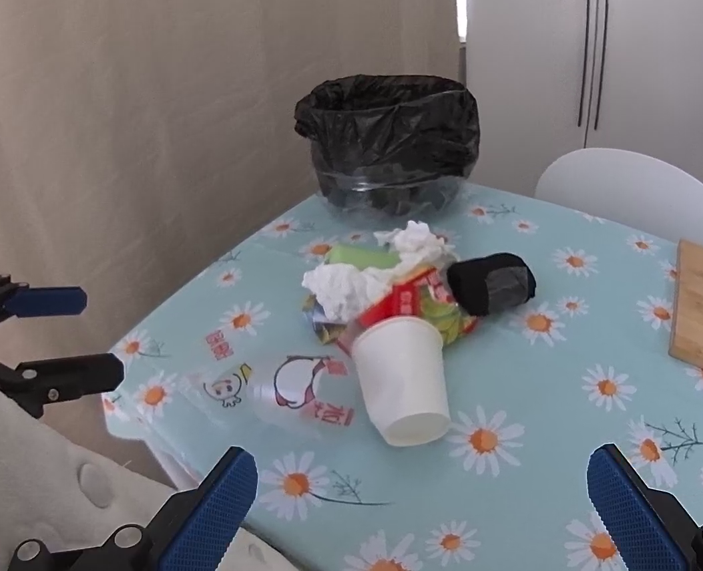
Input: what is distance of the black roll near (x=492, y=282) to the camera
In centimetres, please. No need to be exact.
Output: The depth is 39 centimetres.
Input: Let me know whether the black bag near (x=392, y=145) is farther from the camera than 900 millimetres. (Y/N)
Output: N
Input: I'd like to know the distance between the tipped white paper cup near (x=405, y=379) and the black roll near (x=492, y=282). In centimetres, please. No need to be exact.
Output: About 15 centimetres.
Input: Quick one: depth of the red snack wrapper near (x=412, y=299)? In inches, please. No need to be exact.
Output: It's about 15 inches away.
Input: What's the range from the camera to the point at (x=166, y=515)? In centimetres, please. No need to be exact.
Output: 8 centimetres, roughly.
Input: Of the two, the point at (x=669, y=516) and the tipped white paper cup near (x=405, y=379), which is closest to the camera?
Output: Should be the point at (x=669, y=516).
